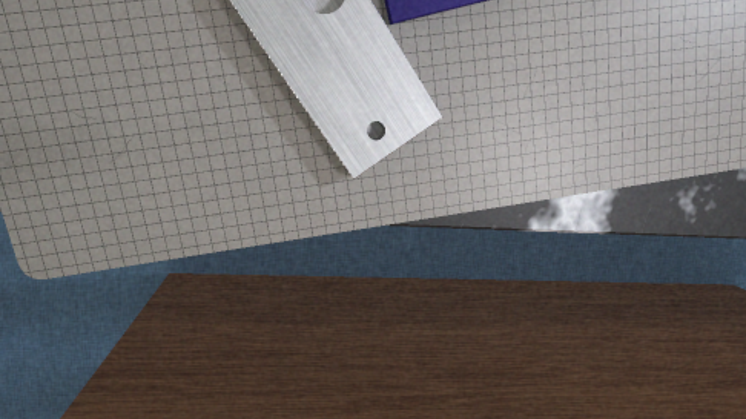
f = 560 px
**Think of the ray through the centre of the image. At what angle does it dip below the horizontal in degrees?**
77 deg

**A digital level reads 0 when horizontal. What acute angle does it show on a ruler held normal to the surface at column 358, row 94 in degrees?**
90 deg

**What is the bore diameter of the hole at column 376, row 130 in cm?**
1.1 cm

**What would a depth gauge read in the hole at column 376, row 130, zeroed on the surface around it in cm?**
1.4 cm

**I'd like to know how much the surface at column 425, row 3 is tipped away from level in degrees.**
1 deg

